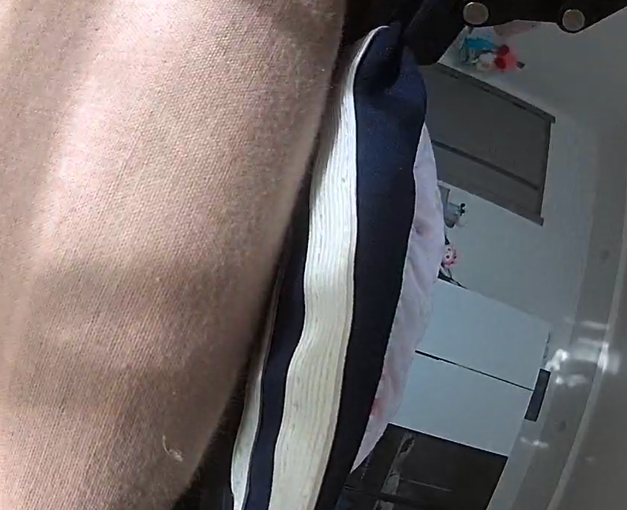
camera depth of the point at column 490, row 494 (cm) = 228.8
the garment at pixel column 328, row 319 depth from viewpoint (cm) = 7.1
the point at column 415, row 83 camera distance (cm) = 8.8
